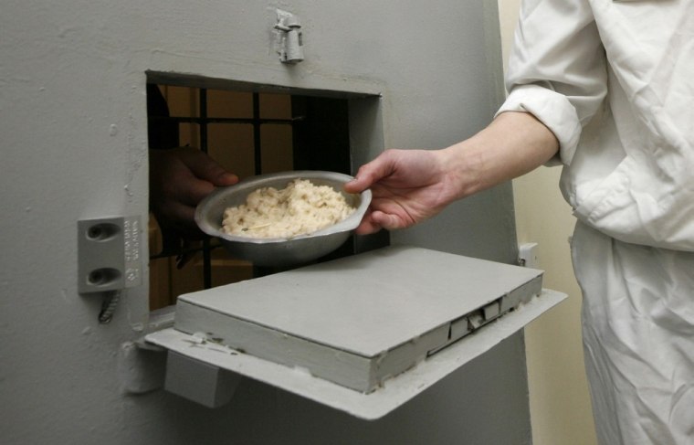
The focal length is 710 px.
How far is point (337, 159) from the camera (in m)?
0.992
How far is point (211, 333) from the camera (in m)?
0.623
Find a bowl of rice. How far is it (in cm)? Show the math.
Position in the image: (283, 216)
Edge pixels: (197, 225), (367, 206)
Size in pixels = sqrt((367 - 197)^2 + (225 - 206)^2) = 171 px
Physical size: about 18.4 cm
Distance from the camera = focal length * physical size / size in pixels = 710 * 18.4 / 171 = 76.4 cm
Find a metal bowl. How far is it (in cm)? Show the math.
Position in the image: (279, 245)
Edge pixels: (197, 223), (363, 214)
Size in pixels = sqrt((363 - 197)^2 + (223 - 214)^2) = 166 px
Physical size: about 17.0 cm
Distance from the camera = focal length * physical size / size in pixels = 710 * 17.0 / 166 = 72.7 cm
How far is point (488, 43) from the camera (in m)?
1.090
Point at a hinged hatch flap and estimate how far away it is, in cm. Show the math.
Position in the image: (359, 319)
Edge pixels: (151, 341), (560, 297)
Size in pixels = sqrt((560 - 151)^2 + (341 - 297)^2) = 411 px
Physical size: about 36.7 cm
Distance from the camera = focal length * physical size / size in pixels = 710 * 36.7 / 411 = 63.4 cm
